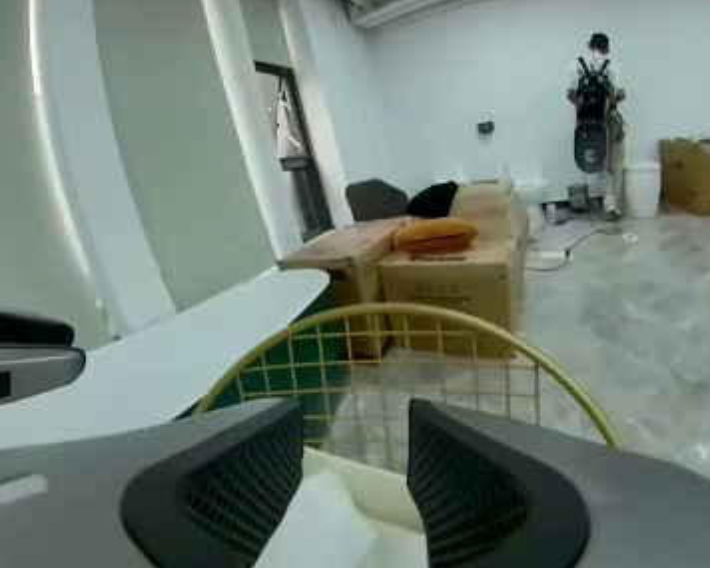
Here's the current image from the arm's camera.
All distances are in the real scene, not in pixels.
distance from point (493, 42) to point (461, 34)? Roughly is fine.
0.4 metres
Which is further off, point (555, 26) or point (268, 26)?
point (555, 26)
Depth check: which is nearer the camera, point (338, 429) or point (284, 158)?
point (338, 429)
